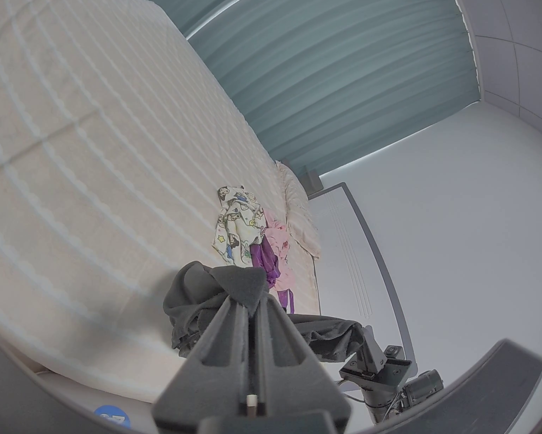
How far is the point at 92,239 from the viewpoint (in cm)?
20.1

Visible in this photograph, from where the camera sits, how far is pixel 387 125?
1.516 m

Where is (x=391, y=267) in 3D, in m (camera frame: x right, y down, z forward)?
(0.695, 0.297, 0.953)

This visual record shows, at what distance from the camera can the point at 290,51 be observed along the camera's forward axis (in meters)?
1.102

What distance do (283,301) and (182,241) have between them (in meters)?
0.484

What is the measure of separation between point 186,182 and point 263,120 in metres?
1.325

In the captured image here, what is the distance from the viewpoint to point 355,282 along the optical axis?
3.302 feet

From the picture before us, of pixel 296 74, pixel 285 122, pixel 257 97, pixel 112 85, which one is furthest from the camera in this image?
pixel 285 122

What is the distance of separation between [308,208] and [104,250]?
136.5 centimetres

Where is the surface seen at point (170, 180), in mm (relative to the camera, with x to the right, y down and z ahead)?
(-243, -87, 397)

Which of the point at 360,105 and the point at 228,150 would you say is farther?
the point at 360,105

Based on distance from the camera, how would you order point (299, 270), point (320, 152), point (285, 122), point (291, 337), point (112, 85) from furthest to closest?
point (320, 152)
point (285, 122)
point (299, 270)
point (112, 85)
point (291, 337)

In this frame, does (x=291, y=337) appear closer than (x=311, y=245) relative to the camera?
Yes

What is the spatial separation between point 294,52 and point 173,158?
139.7 cm

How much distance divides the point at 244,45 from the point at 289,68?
40.7 cm

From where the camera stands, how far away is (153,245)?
30.6 centimetres

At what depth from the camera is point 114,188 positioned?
258mm

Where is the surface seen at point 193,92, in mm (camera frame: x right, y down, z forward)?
(-334, -549, 650)

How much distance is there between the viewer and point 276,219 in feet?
3.214

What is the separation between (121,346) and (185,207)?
0.320 meters

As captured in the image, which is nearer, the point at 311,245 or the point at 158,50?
the point at 158,50

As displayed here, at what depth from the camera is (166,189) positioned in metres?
0.379

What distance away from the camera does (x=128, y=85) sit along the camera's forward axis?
12.95 inches
